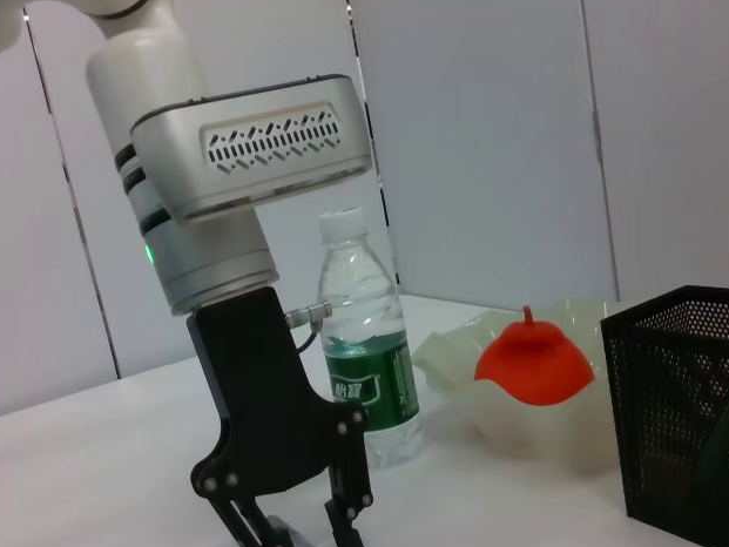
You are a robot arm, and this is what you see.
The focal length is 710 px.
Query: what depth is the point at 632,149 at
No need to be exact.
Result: 25 inches.
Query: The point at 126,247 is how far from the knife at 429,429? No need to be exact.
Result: This image doesn't seem to have a knife in it.
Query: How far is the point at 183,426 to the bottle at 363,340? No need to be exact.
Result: 10 inches.
